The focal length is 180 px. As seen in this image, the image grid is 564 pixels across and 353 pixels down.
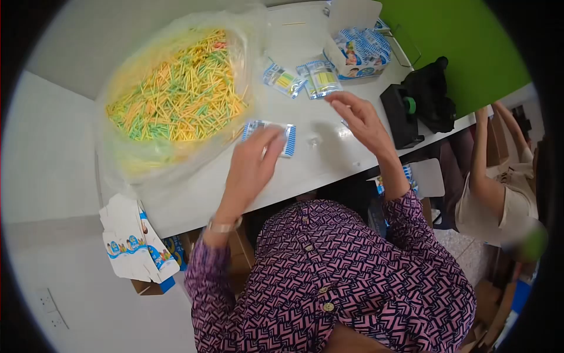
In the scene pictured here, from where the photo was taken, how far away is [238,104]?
37.4cm

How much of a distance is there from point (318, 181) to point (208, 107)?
29.8cm

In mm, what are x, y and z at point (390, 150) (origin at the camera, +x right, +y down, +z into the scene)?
(183, -50, 241)

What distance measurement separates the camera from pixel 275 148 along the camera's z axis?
25.7 cm

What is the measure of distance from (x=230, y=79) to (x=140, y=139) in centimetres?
26.4

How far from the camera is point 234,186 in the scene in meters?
0.239

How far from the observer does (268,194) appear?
0.379 metres

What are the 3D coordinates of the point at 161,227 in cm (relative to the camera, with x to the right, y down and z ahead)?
(-30.9, 12.4, 40.7)

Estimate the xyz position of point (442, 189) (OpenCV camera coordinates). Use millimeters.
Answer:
(592, 27, 428)

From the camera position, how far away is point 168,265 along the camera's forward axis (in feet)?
1.289

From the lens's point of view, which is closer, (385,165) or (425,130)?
(385,165)

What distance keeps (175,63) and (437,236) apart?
1.736m

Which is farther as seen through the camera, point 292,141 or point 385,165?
point 292,141

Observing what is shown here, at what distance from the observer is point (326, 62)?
0.376 m

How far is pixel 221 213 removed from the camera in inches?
9.95

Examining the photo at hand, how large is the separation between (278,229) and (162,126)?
14.59 inches

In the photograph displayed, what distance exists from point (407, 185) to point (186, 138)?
464 mm

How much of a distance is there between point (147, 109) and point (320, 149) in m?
0.429

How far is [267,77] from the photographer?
393 millimetres

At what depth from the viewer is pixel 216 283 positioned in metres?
0.267
